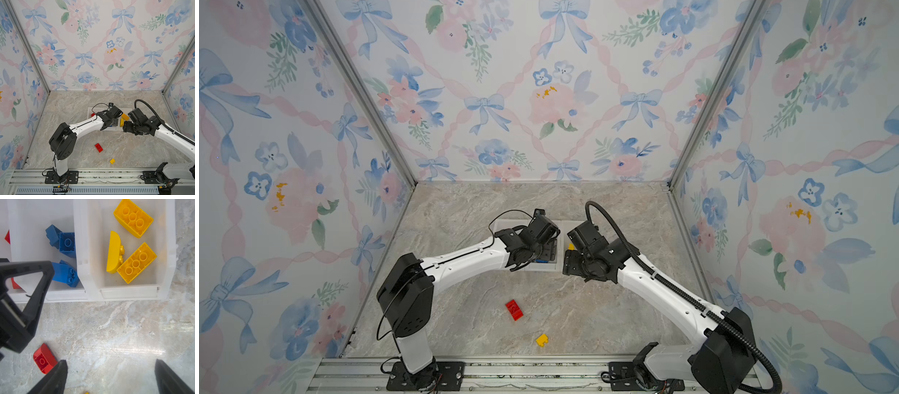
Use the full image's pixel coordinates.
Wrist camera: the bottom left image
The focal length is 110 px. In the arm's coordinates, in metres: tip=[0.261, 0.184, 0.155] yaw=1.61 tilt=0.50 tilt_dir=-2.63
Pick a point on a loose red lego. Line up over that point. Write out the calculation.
Loose red lego: at (44, 361)
Going straight down, the gripper lands at: (131, 325)
Offset right in the image ≈ -0.196 m
Offset up in the image ≈ -0.084 m
Image right, in the arm's axes = (cos(yaw), sin(yaw)) = (cos(1.61), sin(1.61)) = (-0.039, 0.999)
Image up, in the arm's axes = (-sin(yaw), cos(yaw)) = (-0.999, -0.039)
Move = offset right * image right + offset up * image up = -0.196 * (-0.039, 0.999) + (-0.084) * (-0.999, -0.039) = (0.092, -0.193) m
New position = tip + move = (0.261, 0.184) + (0.092, -0.193) = (0.353, -0.009) m
Distance to move = sqrt(0.092^2 + (-0.193)^2) = 0.214 m
Lined up before the move (within 0.02 m)? 0.214 >= 0.02, so no
